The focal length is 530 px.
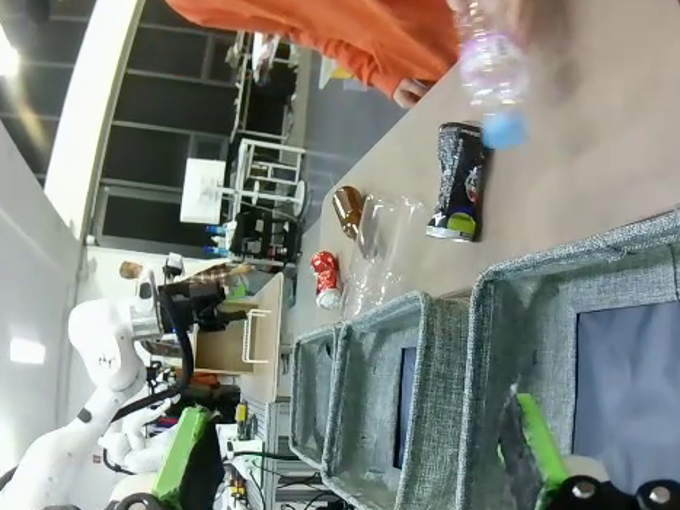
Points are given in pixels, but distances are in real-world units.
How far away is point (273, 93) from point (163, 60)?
58.32 inches

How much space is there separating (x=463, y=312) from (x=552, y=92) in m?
0.23

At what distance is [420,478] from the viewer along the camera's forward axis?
42.0 cm

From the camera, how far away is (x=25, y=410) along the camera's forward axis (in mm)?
3546

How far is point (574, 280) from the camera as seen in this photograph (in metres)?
0.39

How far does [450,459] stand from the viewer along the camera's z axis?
42.7cm

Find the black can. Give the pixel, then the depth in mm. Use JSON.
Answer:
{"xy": [456, 181], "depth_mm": 555}

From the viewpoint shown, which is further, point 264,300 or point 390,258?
point 264,300

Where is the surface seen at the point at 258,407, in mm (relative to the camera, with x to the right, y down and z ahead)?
(-401, 744, 2500)

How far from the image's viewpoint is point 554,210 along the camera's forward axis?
0.45 m

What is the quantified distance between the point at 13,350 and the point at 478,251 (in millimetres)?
3927

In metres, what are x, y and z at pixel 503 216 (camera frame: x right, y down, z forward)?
(0.168, -0.040, 0.529)

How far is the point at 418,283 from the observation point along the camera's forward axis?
702 mm

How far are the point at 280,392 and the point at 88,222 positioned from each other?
396.3 cm

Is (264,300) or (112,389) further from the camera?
(264,300)

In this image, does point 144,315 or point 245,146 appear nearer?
point 144,315

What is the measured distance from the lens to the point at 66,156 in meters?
5.08

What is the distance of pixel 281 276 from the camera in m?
2.57
